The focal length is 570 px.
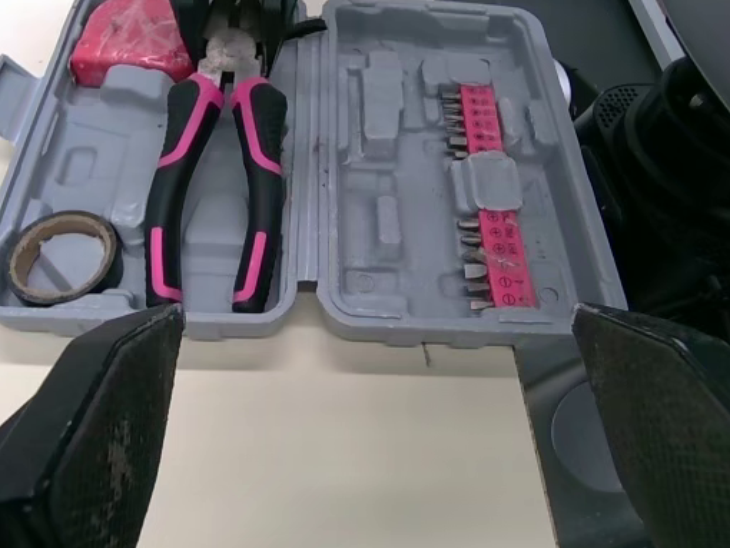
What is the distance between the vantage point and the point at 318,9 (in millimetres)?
322

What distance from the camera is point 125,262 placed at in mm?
218

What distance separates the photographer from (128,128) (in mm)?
251

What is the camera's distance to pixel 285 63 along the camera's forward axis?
277mm

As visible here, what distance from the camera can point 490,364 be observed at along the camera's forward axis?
22.4 cm

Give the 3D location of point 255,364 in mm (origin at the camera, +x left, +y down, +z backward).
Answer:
(41, 34, -211)

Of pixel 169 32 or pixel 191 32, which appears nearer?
pixel 191 32

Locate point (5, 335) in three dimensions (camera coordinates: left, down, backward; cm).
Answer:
(13.6, 2.3, -20.3)

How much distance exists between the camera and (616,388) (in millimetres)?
90

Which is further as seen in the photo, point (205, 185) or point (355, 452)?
point (205, 185)

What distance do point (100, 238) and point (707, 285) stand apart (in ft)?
0.905

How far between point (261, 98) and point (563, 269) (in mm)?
147

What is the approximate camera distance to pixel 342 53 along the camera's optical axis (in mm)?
291

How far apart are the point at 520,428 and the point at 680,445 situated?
0.148 meters

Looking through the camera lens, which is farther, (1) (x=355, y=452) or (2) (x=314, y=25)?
(2) (x=314, y=25)

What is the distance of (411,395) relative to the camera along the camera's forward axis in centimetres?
21.4

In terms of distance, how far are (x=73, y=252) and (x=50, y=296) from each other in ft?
0.070

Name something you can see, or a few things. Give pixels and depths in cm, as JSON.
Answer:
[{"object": "red tape measure", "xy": [130, 40], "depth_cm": 26.4}]
